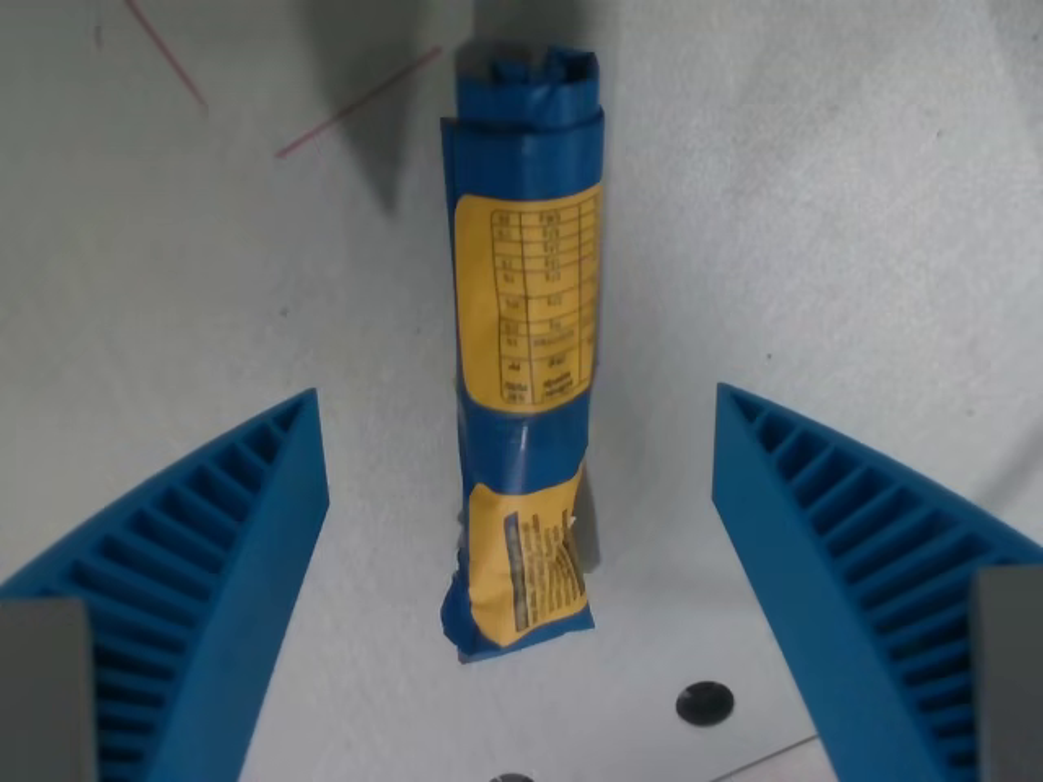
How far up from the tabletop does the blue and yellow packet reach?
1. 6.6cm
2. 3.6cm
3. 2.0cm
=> 2.
